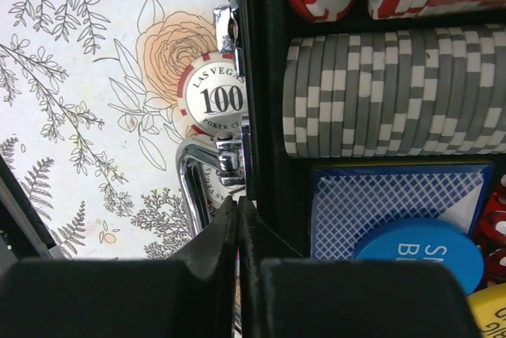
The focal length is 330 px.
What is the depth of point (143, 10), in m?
0.129
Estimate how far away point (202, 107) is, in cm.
14.2
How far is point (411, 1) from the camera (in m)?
0.081
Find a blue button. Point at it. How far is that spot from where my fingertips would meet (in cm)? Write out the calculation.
Where the fingertips would meet: at (238, 201), depth ≈ 14.9 cm
Blue button: at (417, 238), depth ≈ 12.4 cm
Forward = object depth - fingertip depth = 12.4 - 14.9 = -2.5 cm
Right of the fingertips ≈ 6.9 cm
Down from the fingertips ≈ 1.1 cm
Total distance = √(forward² + right² + down²) = √((-2.5)² + 6.9² + 1.1²) = 7.4 cm
